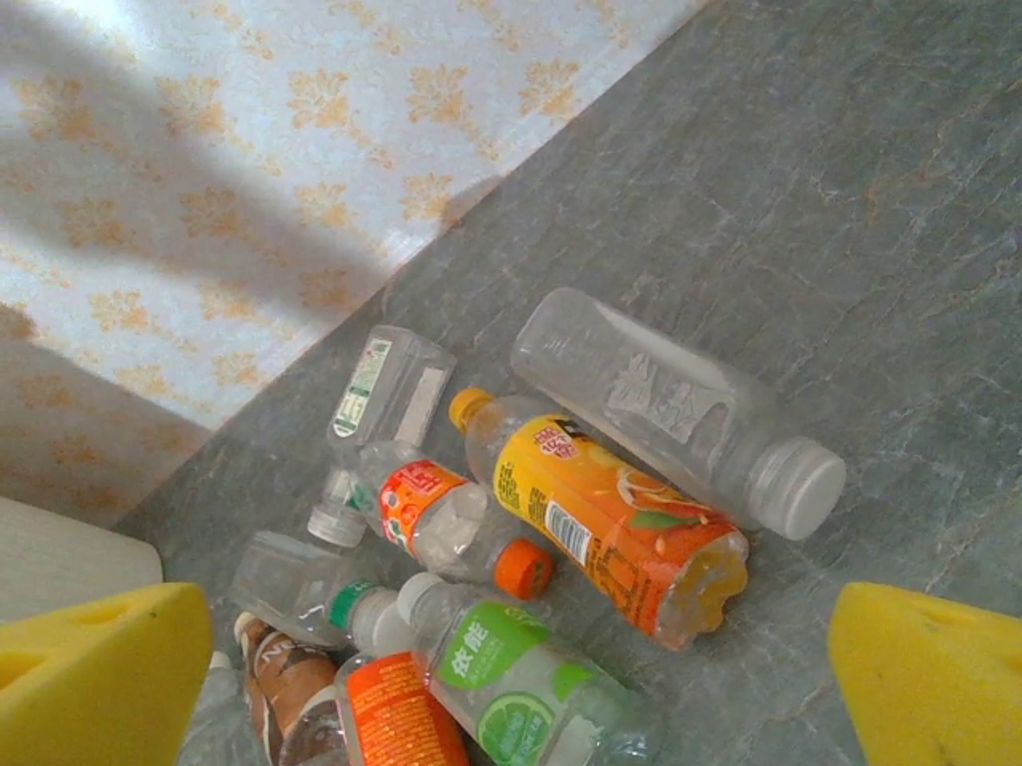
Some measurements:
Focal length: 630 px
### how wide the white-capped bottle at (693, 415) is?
0.052 m

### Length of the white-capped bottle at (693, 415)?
0.168 m

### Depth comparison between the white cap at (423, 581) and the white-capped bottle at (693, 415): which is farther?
The white cap

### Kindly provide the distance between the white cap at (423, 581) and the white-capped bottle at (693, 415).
0.200 m

